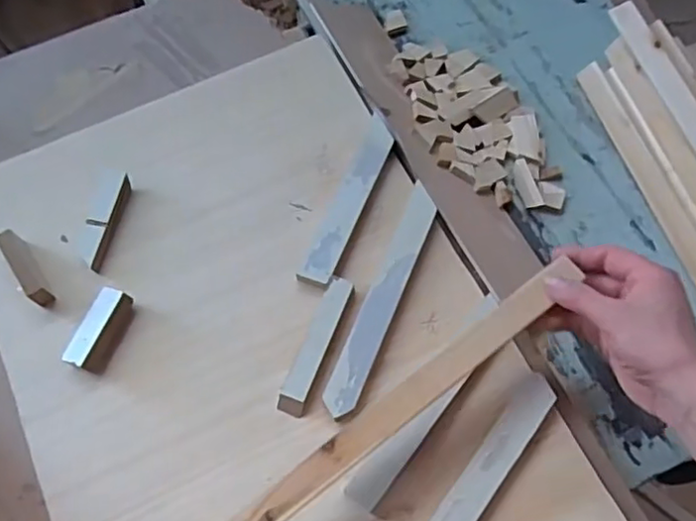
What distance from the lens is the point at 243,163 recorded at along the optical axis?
2.166ft

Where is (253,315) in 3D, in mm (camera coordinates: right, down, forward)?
(-89, 52, 604)

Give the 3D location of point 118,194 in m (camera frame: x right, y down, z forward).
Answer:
(-0.228, -0.066, 0.639)

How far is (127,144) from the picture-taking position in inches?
25.61

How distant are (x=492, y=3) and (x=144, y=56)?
427 millimetres

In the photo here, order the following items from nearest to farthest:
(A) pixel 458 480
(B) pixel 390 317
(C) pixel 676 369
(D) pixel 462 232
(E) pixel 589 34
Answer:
(C) pixel 676 369 → (A) pixel 458 480 → (B) pixel 390 317 → (D) pixel 462 232 → (E) pixel 589 34

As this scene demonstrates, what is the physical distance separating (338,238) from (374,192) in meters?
0.067

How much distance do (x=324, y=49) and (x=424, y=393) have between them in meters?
0.419

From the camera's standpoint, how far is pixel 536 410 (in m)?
0.547

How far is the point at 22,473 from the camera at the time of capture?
1.853 ft

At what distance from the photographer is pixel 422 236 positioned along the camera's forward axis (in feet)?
2.032

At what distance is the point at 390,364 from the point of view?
0.581m

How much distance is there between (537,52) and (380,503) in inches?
21.44

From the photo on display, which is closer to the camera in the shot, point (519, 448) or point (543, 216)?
point (519, 448)

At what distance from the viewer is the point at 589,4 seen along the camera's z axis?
0.803m

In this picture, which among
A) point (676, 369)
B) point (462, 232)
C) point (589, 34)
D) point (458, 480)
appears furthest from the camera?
point (589, 34)

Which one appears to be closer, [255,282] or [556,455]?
[556,455]

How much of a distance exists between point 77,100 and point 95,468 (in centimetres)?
40.3

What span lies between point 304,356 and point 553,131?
0.391 m

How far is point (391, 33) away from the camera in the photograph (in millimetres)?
779

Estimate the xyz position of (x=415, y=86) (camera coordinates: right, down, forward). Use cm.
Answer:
(7.7, -19.8, 73.2)

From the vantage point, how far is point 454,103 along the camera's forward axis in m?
0.723
